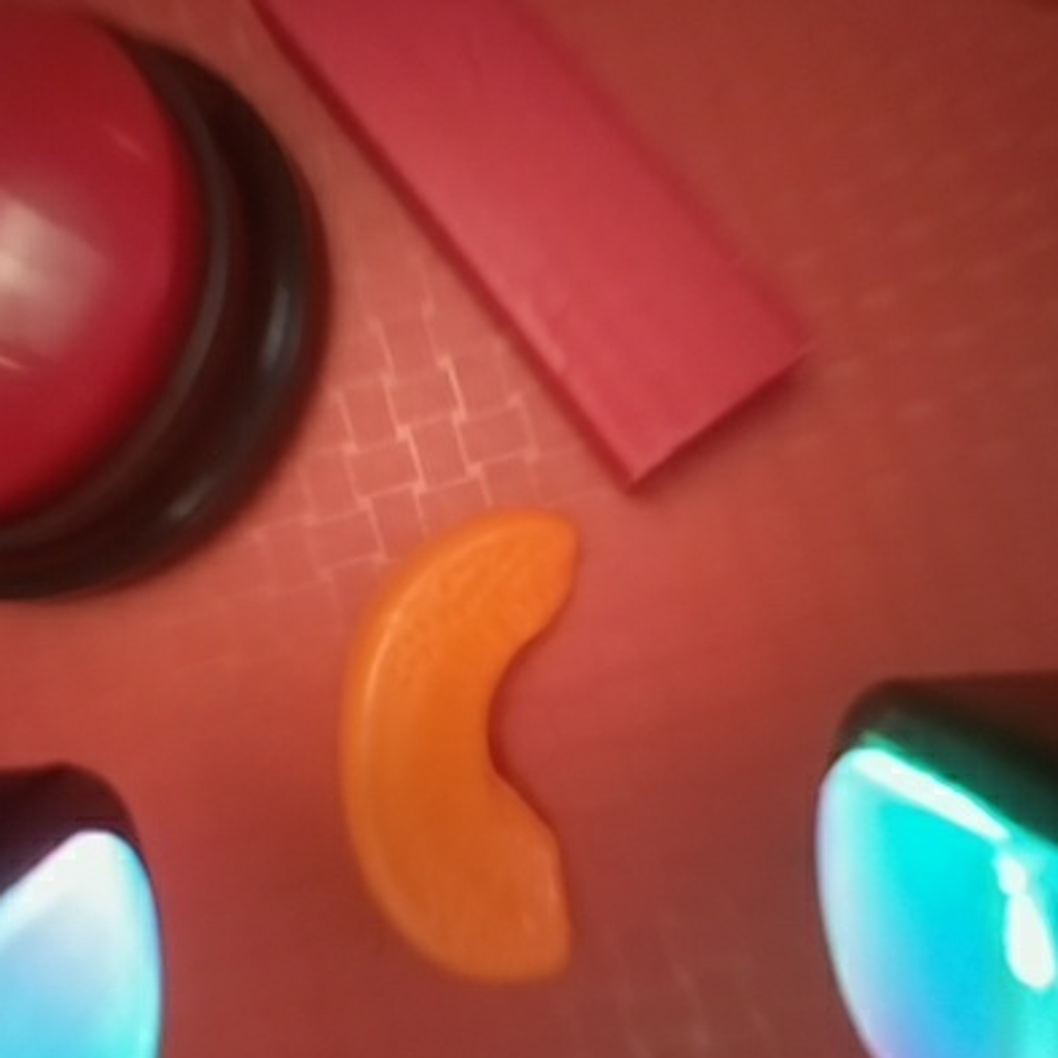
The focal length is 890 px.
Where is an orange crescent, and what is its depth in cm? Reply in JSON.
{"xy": [449, 747], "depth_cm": 11.6}
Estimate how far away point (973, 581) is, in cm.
11.8
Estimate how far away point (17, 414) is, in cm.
10.3
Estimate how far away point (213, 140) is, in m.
0.115
